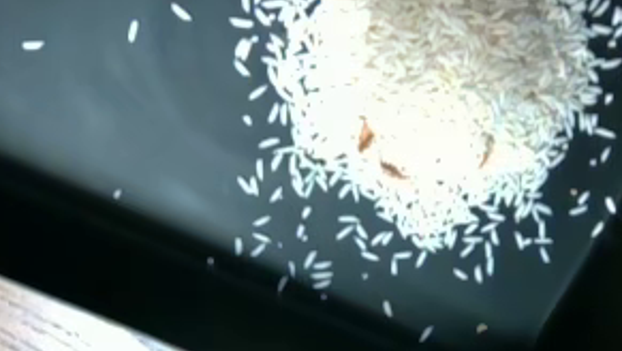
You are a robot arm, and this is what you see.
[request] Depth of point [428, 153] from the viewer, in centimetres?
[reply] 22.1cm
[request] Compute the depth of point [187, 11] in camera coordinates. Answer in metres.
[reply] 0.217m
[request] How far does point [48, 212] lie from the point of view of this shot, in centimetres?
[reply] 23.3cm
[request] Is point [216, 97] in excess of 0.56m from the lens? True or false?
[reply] false
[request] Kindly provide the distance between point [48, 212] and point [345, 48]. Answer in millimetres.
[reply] 111mm
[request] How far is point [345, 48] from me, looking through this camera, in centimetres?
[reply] 21.5cm
